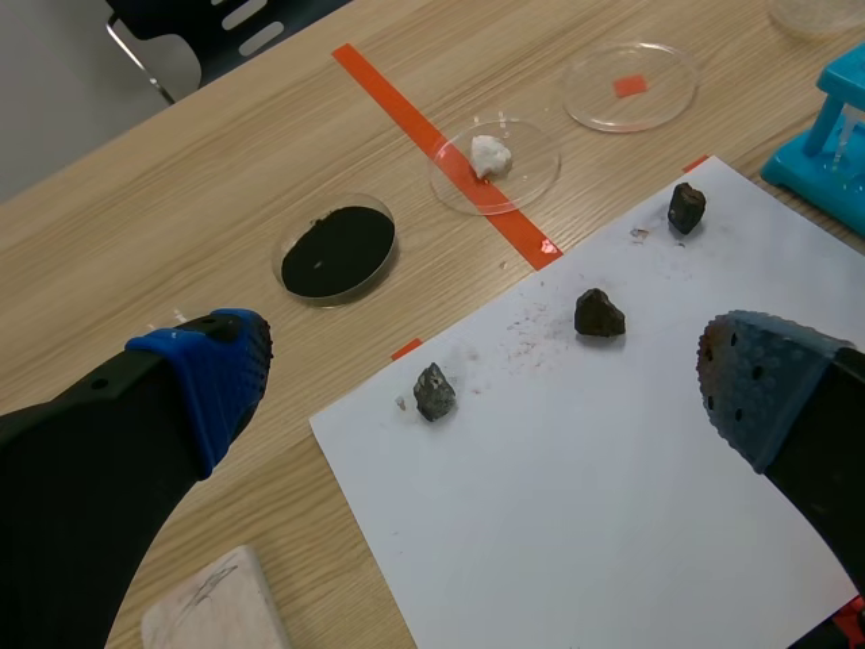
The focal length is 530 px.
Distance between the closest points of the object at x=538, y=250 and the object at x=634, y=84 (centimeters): 11.6
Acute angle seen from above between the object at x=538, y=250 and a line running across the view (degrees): 60
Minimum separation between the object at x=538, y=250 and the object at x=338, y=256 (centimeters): 5.0
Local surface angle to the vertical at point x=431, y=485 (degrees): 90
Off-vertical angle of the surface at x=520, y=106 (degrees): 90
